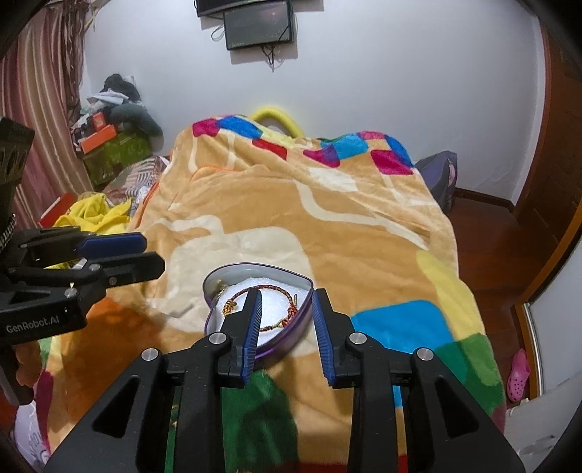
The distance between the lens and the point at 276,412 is 0.13 m.
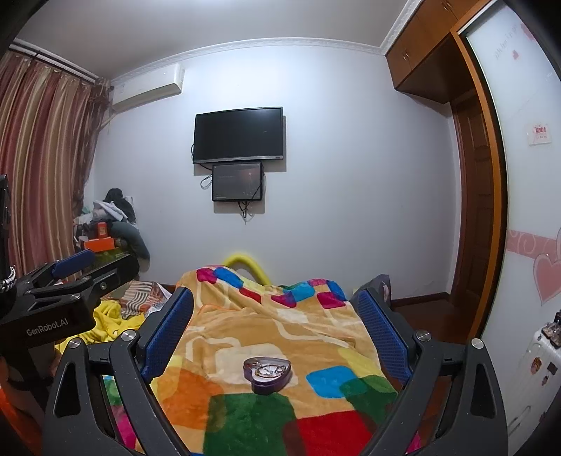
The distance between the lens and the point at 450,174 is 1.54 m.
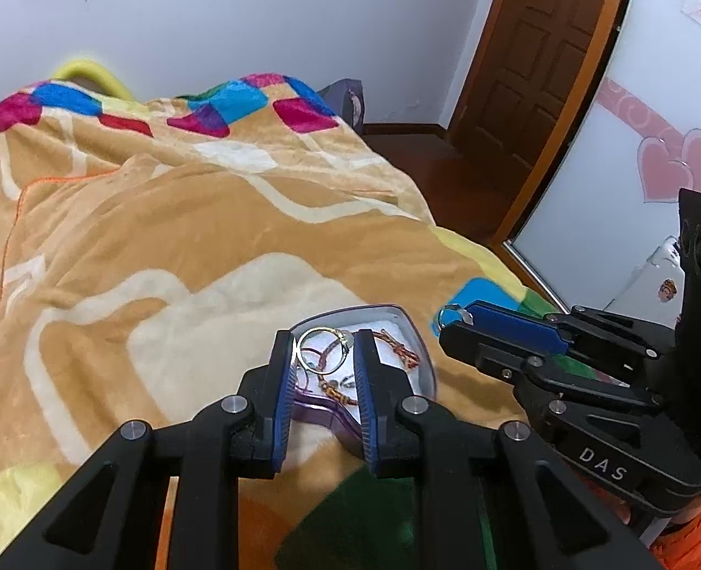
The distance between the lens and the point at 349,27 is 1.22 m.
